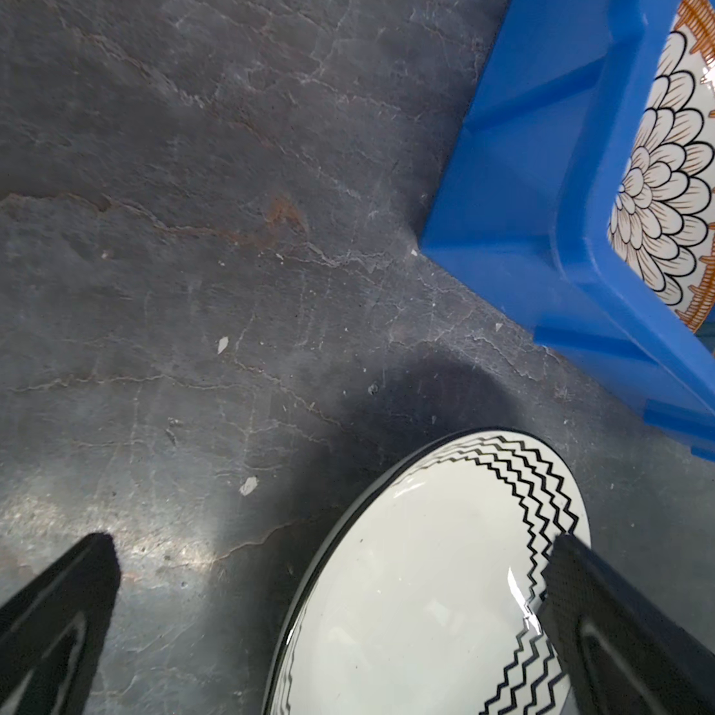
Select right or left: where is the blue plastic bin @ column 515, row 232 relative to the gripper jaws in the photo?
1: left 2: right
2

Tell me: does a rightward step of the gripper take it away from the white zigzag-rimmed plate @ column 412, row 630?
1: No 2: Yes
1

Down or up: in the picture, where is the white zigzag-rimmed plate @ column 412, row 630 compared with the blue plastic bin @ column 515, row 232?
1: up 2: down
2

